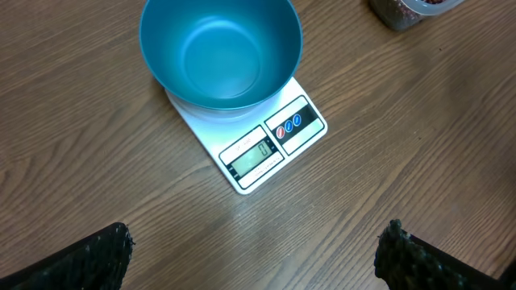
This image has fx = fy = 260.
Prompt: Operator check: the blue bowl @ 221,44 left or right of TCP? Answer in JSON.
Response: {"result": "left"}

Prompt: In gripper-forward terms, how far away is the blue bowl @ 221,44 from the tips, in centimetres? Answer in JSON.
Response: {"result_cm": 27.9}

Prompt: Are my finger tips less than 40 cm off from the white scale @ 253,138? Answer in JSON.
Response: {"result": true}

